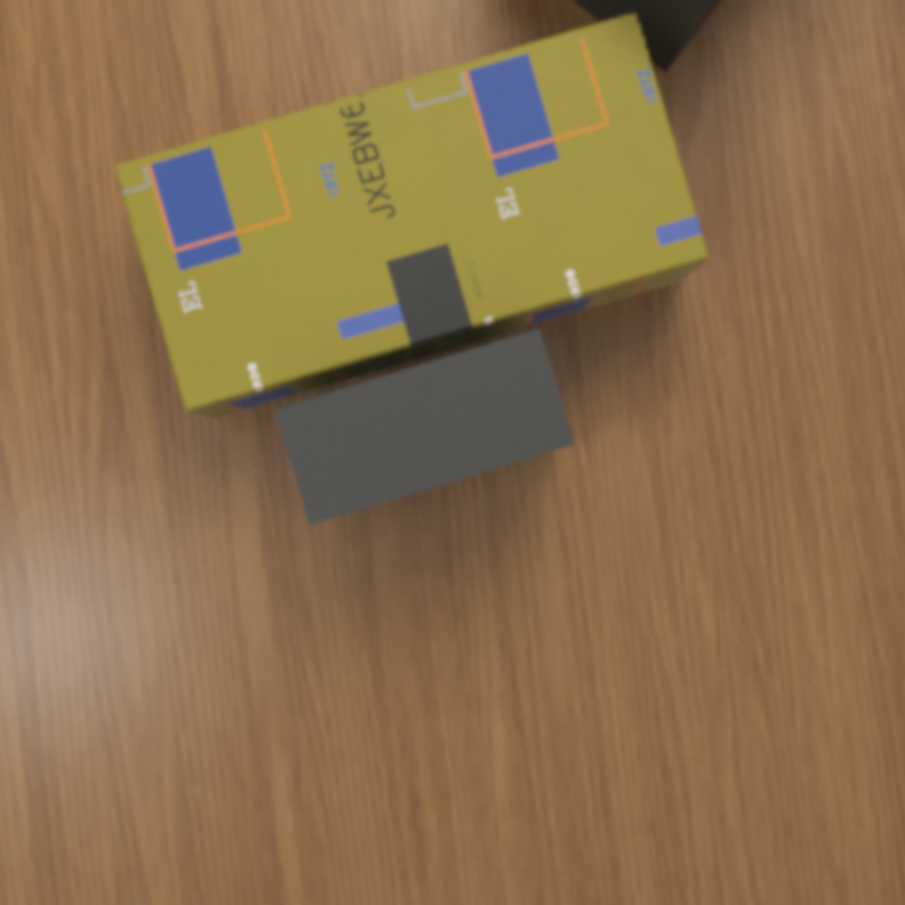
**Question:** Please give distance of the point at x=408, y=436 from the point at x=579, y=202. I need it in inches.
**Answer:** 3

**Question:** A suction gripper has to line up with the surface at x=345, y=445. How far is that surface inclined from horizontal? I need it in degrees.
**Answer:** 0

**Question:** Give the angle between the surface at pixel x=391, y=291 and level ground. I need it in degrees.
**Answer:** 0

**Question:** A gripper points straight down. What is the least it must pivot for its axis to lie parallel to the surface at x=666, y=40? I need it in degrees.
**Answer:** 0

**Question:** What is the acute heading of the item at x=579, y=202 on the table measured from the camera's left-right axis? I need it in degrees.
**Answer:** 16

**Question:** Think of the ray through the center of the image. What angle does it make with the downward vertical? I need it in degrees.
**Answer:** 1

